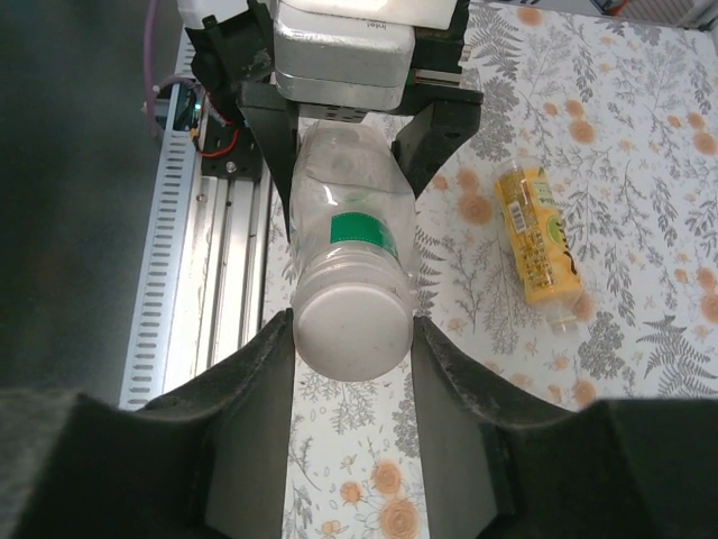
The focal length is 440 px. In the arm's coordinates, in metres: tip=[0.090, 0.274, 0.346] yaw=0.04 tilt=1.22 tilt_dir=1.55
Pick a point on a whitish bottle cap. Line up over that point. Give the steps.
Whitish bottle cap: pixel (349, 328)
Going straight down, the gripper lands at: (356, 324)
Offset right in the image: about -0.003 m
Offset up in the image: about -0.004 m
Image right, in the arm's axes = (cos(yaw), sin(yaw)) = (cos(0.04), sin(0.04)) = (0.999, 0.040)
Image up, in the arm's axes = (-sin(yaw), cos(yaw)) = (-0.040, 0.999)
Move = offset right * image right + offset up * image up = -0.003 * (0.999, 0.040) + (-0.004) * (-0.040, 0.999) = (-0.003, -0.004) m
Goal = tip + move = (0.090, 0.274) + (-0.003, -0.004) = (0.087, 0.270) m
Length of the move = sqrt((-0.003)^2 + (-0.004)^2) = 0.005 m
Lined up before the move (within 0.02 m)? 0.005 < 0.02, so yes
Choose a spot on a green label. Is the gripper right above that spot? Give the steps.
Green label: pixel (361, 237)
Going straight down, the gripper lands at: (356, 324)
Offset right in the image: about 0.002 m
Offset up in the image: about 0.033 m
Image right, in the arm's axes = (cos(yaw), sin(yaw)) = (cos(0.04), sin(0.04)) = (0.999, 0.040)
Image up, in the arm's axes = (-sin(yaw), cos(yaw)) = (-0.040, 0.999)
Move = offset right * image right + offset up * image up = 0.002 * (0.999, 0.040) + 0.033 * (-0.040, 0.999) = (0.001, 0.033) m
Goal = tip + move = (0.090, 0.274) + (0.001, 0.033) = (0.091, 0.307) m
Length of the move = sqrt(0.001^2 + 0.033^2) = 0.033 m
Lined up (within 0.02 m)? 0.033 >= 0.02, so no
